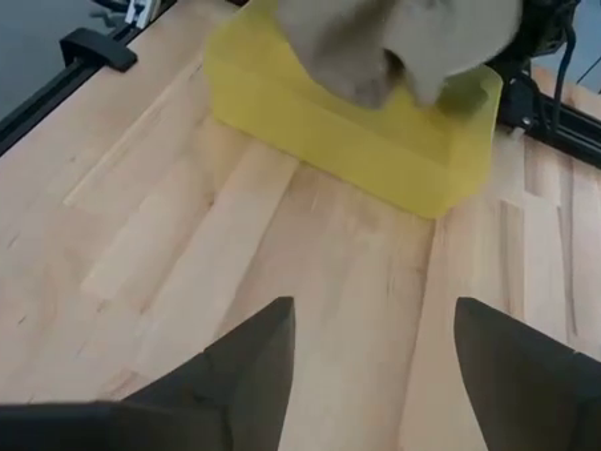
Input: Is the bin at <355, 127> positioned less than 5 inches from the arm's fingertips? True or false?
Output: False.
